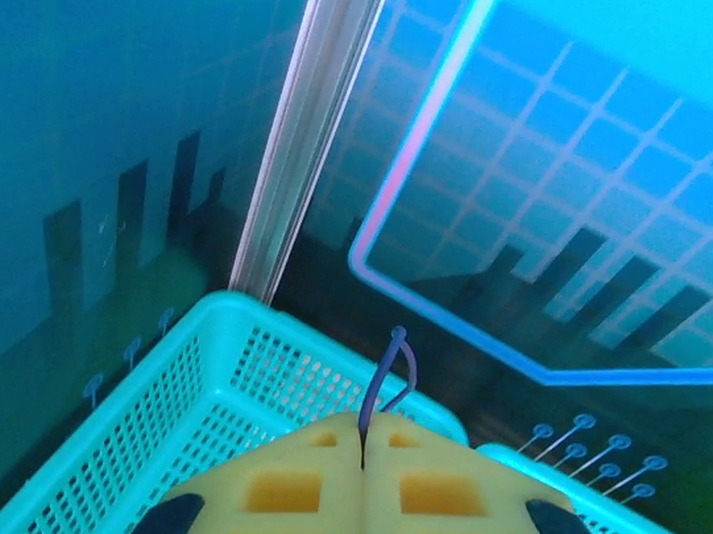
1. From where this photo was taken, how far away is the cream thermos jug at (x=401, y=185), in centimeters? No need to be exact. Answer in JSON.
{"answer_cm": null}
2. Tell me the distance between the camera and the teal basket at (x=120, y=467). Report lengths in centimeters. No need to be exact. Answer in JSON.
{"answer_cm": 39}
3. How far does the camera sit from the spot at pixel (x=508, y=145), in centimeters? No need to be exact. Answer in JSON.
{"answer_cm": 36}
